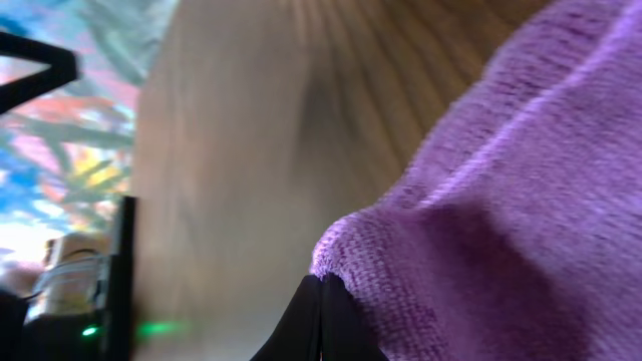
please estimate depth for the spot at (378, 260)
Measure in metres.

0.088 m.

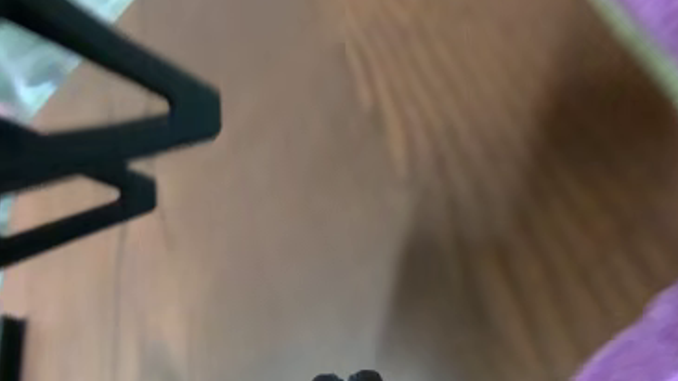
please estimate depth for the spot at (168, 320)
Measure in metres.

0.406 m.

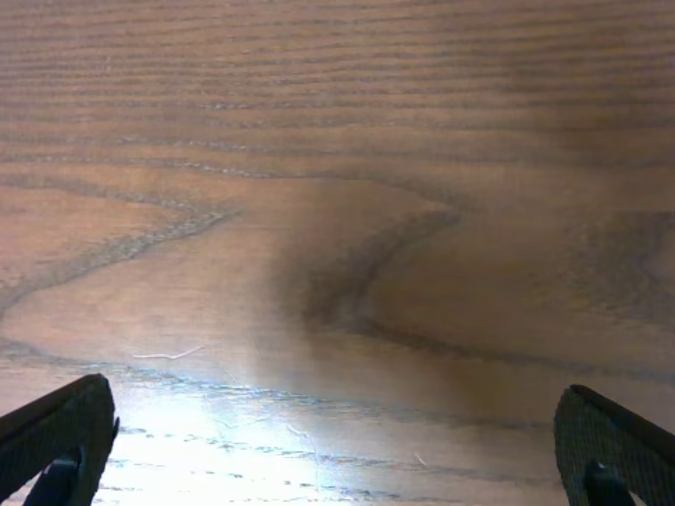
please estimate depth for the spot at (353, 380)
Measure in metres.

0.158 m.

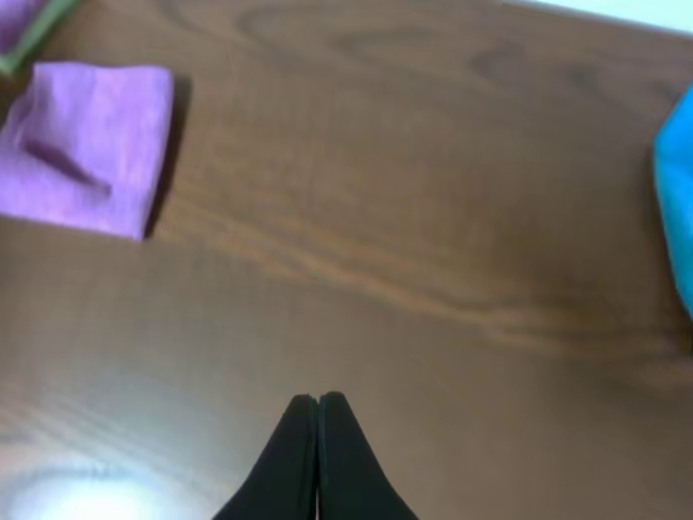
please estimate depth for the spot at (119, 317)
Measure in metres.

0.371 m.

